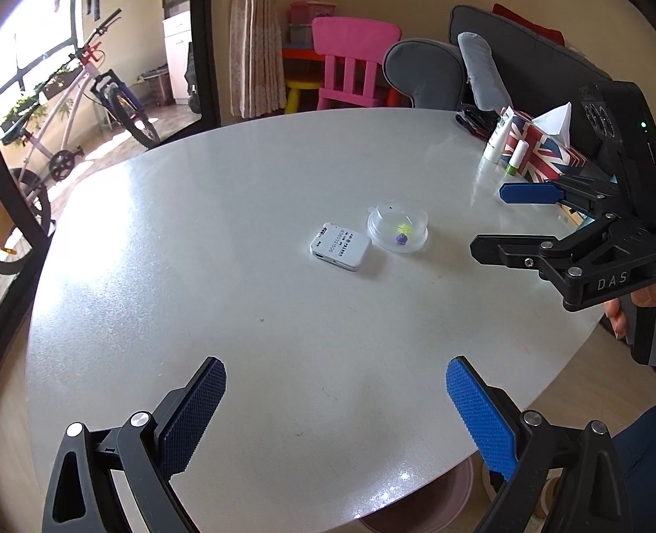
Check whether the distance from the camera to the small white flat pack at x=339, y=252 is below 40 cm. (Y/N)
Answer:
Y
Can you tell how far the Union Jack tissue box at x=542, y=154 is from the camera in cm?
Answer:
The estimated depth of the Union Jack tissue box at x=542, y=154 from the camera is 32.5 cm.
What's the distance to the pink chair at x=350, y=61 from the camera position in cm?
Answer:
Seen from the camera, the pink chair at x=350, y=61 lies at a depth of 89.3 cm.
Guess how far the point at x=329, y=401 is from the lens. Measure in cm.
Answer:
The range from the camera to the point at x=329, y=401 is 16.3 cm.
